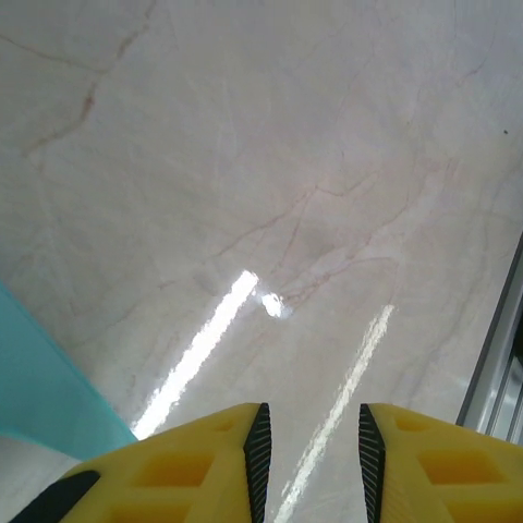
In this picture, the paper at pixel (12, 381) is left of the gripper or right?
left
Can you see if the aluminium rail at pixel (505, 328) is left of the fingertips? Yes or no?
No.
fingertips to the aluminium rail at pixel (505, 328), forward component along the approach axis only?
17.8 cm forward.
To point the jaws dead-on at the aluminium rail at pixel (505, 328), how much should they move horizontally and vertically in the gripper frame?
13.5 cm right; 9.8 cm down.
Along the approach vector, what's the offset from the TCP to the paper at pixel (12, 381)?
1.5 cm forward.
